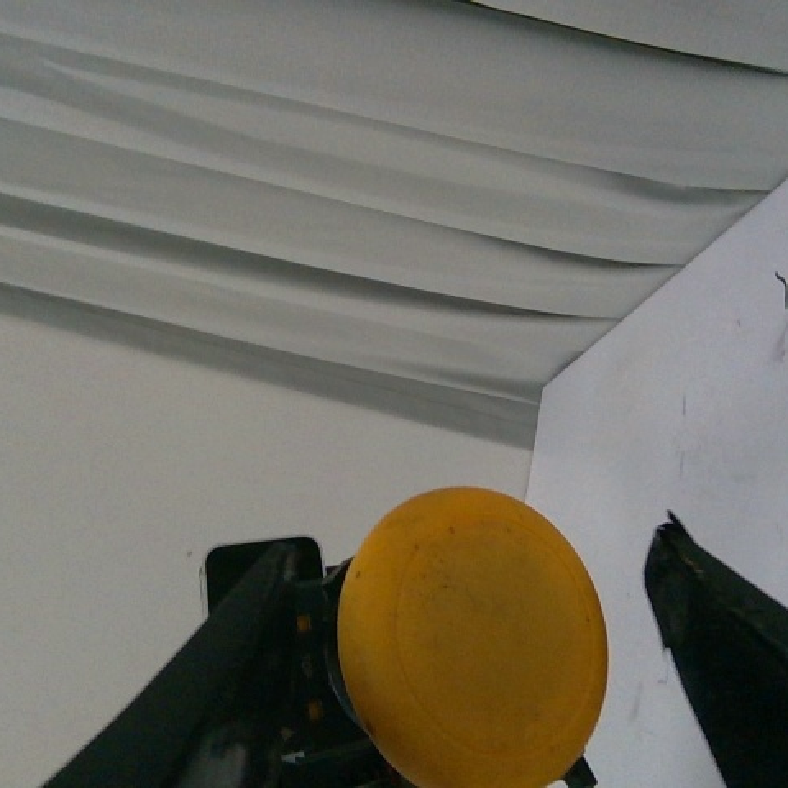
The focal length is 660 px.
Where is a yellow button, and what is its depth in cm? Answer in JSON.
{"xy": [473, 632], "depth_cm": 7.7}
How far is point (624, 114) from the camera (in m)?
0.401
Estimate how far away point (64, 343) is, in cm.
87.2
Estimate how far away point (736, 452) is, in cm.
45.3
